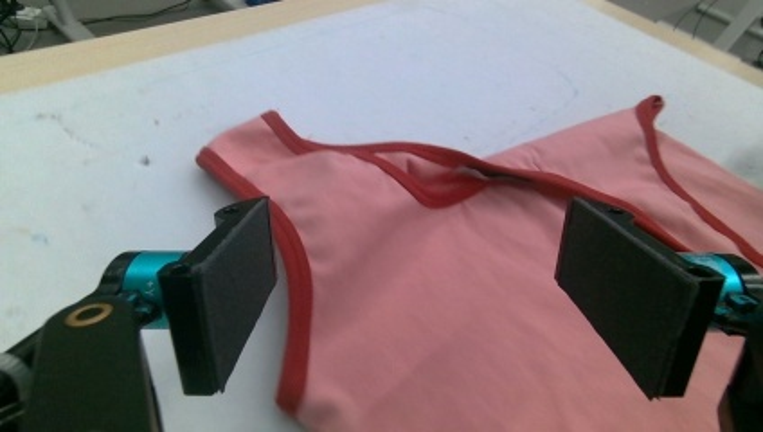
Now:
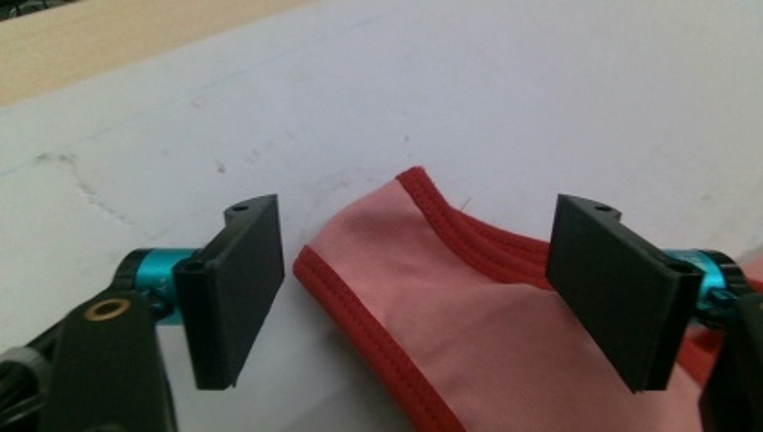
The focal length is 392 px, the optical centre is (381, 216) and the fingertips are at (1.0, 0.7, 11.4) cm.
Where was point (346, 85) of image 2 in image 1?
[241, 83]
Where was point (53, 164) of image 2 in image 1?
[46, 120]
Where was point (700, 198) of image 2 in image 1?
[462, 138]
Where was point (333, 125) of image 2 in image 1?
[230, 102]
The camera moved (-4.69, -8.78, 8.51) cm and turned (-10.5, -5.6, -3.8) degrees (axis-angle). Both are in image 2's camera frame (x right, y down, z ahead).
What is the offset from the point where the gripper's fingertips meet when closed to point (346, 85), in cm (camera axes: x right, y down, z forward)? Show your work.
In image 1: (241, 83)
Lens distortion: small
Corrected for the turn = (241, 83) rotated by (10.5, 5.6, 3.8) degrees = (285, -6)
Shift in y = -6 − 85 = -91 px
Pixels from centre = -6 − 216 = -222 px
Depth = (focal length × move down − pixels from centre × move ahead) ÷ shift = (392 × (-8.78) − (-222) × 8.51) ÷ (-91) = (-3441.76 − (-1889.22)) ÷ (-91) = -1552.54 ÷ (-91) = 17.1 cm
Right of the camera = (x − centre x) × depth ÷ focal length = (346 − 381) × 17.1 ÷ 392 = -1.5 cm
Down from the camera = (y − centre y) × depth ÷ focal length = (85 − 216) × 17.1 ÷ 392 = -5.7 cm
Offset = (right, down, depth) − fingertips = (-1.5, -5.7, 17.1) − (1.0, 0.7, 11.4) = (-2.5, -6.4, 5.7) cm
If I closed now, would that point be between the fingertips? no
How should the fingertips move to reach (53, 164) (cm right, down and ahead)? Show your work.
In image 1: (46, 120)
Lens distortion: small
Corrected for the turn = (46, 120) rotated by (10.5, 5.6, 3.8) degrees = (97, 29)
Shift in y = 29 − 164 = -135 px
Pixels from centre = 29 − 216 = -187 px
Depth = (focal length × move down − pixels from centre × move ahead) ÷ shift = (392 × (-8.78) − (-187) × 8.51) ÷ (-135) = (-3441.76 − (-1591.37)) ÷ (-135) = -1850.39 ÷ (-135) = 13.7 cm
Right of the camera = (x − centre x) × depth ÷ focal length = (53 − 381) × 13.7 ÷ 392 = -11.5 cm
Down from the camera = (y − centre y) × depth ÷ focal length = (164 − 216) × 13.7 ÷ 392 = -1.8 cm
Offset = (right, down, depth) − fingertips = (-11.5, -1.8, 13.7) − (1.0, 0.7, 11.4) = (-12.5, -2.5, 2.3) cm
If I closed now, would that point be between the fingertips? no
